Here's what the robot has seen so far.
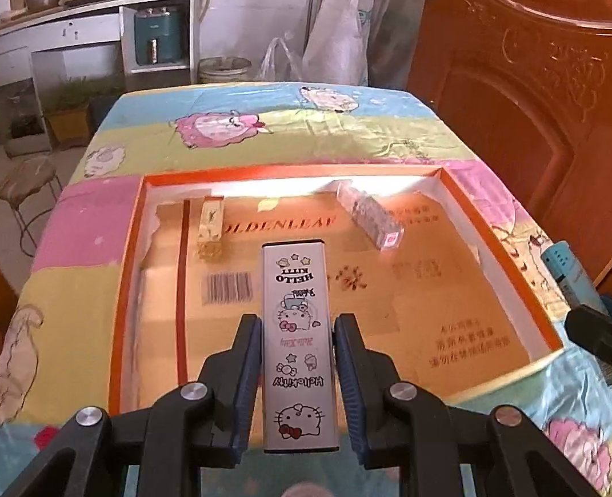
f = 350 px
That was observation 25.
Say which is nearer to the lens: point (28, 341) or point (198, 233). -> point (28, 341)
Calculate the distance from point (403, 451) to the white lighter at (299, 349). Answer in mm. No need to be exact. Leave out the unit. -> 57
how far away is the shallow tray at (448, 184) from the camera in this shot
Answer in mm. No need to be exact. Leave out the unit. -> 339
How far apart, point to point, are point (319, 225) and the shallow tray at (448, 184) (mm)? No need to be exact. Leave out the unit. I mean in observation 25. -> 148
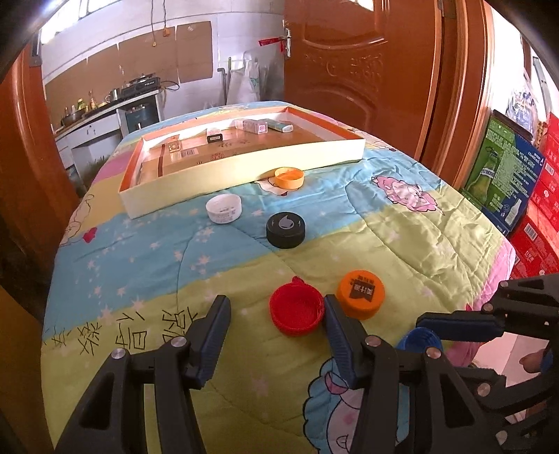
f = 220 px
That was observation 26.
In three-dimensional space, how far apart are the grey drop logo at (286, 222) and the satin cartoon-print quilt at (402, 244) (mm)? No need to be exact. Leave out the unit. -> 100
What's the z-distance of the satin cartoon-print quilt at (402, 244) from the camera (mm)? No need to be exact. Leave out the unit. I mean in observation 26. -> 159
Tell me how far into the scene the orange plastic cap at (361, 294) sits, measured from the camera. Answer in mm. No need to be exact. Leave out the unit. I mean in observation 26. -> 116
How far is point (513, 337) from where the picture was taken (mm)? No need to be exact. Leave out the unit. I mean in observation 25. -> 242
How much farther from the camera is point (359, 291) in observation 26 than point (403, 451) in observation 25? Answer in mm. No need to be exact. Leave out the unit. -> 54
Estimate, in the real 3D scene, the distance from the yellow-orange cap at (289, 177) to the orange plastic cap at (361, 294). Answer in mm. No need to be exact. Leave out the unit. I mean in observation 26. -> 144
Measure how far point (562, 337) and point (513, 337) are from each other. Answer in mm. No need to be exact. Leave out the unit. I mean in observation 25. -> 63
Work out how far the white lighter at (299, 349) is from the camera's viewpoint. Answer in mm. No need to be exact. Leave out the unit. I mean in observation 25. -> 116
